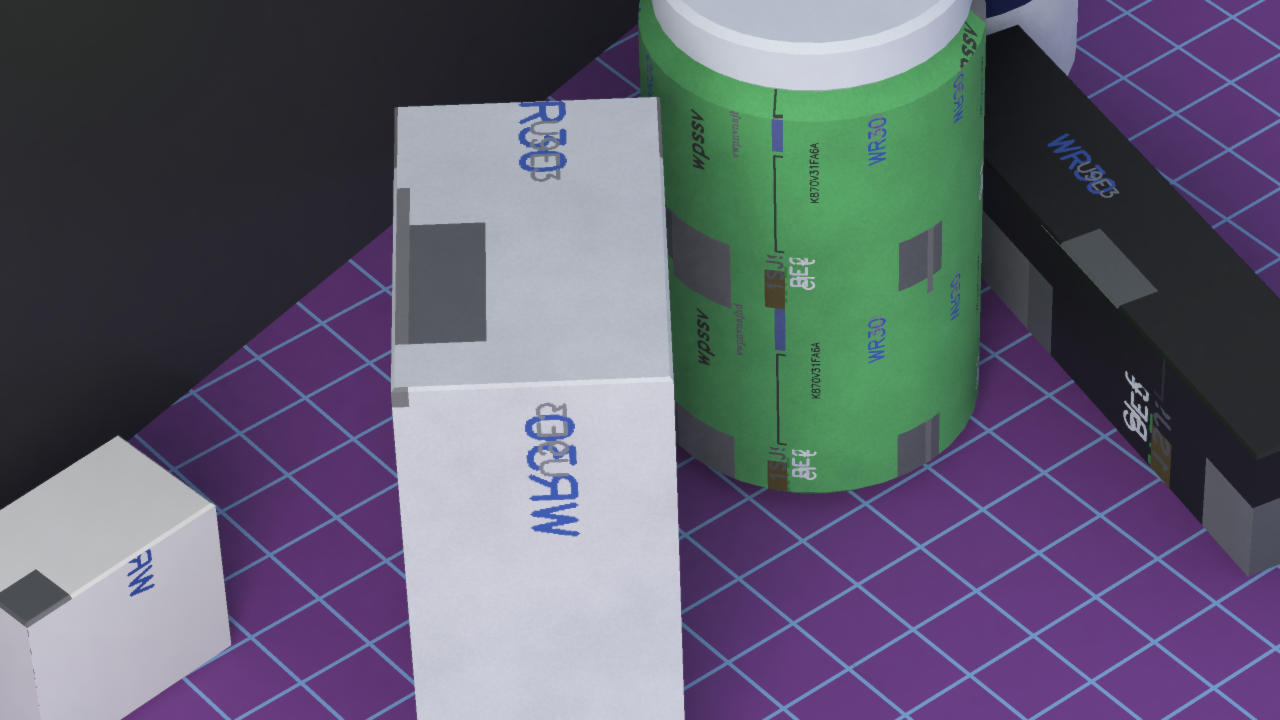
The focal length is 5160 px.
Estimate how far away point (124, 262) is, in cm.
133.4
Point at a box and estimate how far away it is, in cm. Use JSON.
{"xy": [1133, 297], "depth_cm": 133.6}
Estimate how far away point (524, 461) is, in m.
1.16
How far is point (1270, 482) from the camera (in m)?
1.30
